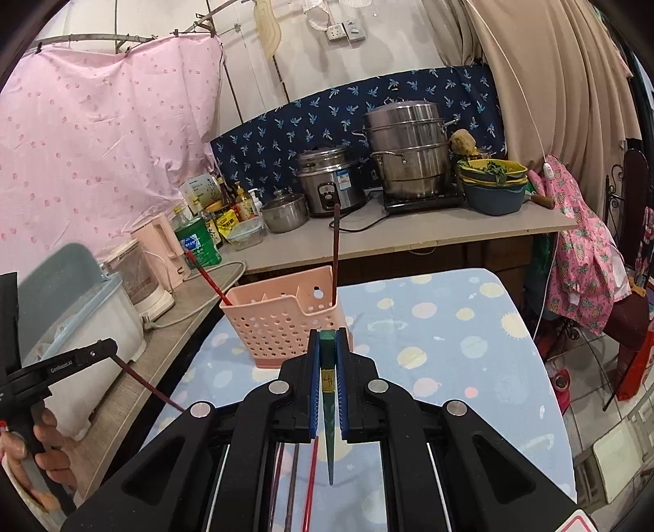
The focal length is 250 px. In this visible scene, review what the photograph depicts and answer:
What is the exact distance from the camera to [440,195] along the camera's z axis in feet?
2.49

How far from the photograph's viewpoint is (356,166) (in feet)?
3.00

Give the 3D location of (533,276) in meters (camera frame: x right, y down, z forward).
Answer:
(0.757, 0.005, 0.712)

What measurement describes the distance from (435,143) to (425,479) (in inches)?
33.20

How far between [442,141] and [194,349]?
37.01 inches

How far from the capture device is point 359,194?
959 mm

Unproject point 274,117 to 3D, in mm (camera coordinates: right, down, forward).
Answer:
(-258, -749, 1019)

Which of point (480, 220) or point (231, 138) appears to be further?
point (231, 138)

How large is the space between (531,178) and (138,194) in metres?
1.58

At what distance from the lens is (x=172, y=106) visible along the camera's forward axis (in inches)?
31.51

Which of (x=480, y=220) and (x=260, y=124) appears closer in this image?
(x=480, y=220)

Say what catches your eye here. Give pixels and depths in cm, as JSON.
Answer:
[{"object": "basket", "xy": [281, 323], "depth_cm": 38.0}]

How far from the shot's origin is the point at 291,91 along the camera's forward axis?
1.03 metres

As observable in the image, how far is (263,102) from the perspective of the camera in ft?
3.51

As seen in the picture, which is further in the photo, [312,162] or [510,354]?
[312,162]

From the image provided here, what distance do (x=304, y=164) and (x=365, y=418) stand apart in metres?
0.96

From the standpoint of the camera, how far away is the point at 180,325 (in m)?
0.53

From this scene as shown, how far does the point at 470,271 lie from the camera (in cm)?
50.9
